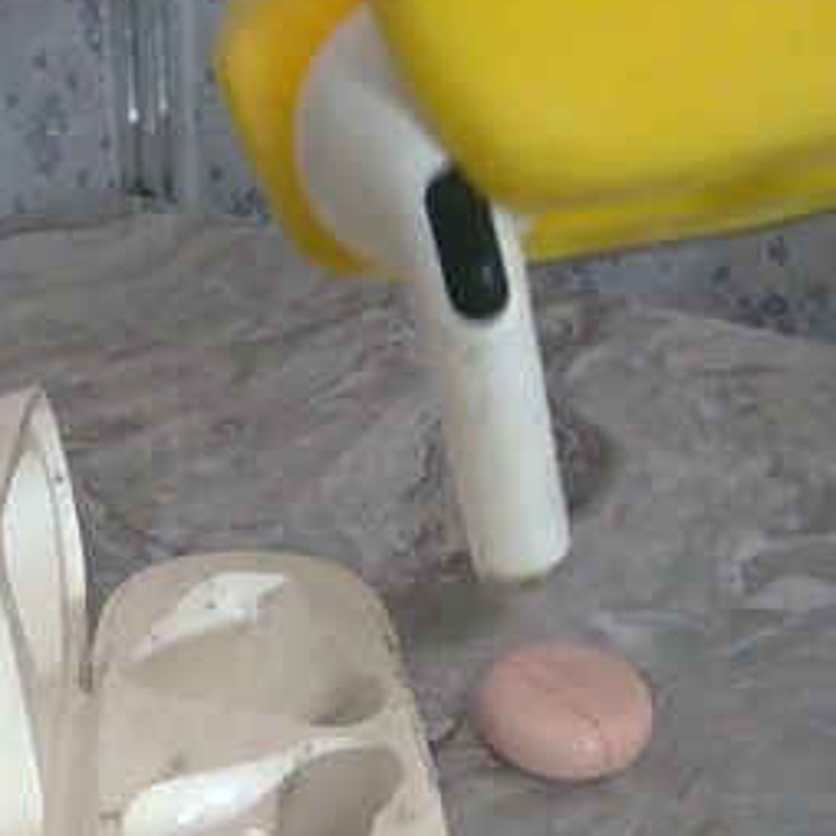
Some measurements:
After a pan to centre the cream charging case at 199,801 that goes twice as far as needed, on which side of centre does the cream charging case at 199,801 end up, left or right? right
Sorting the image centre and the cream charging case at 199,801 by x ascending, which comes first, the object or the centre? the object
